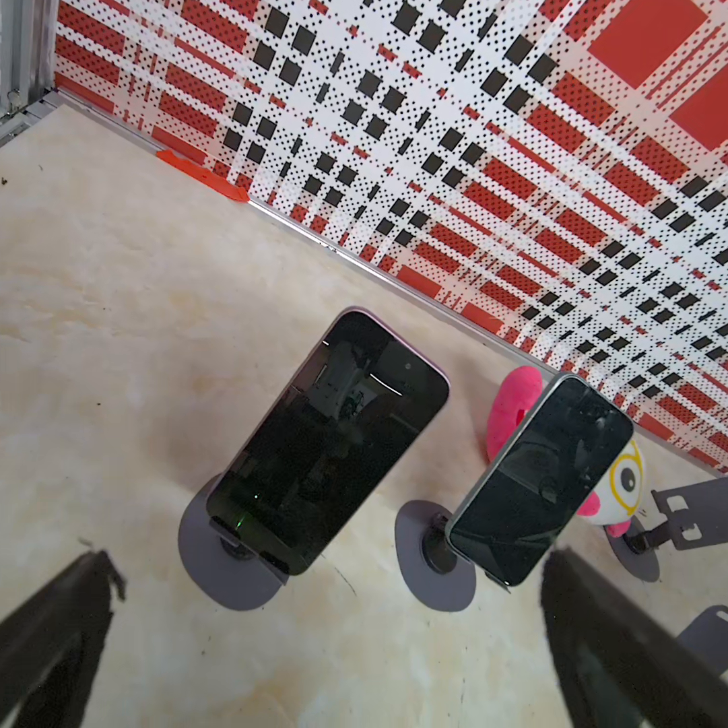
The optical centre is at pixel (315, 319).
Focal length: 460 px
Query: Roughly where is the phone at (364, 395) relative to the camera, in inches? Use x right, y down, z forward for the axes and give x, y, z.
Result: (0.8, 1.5, 9.4)
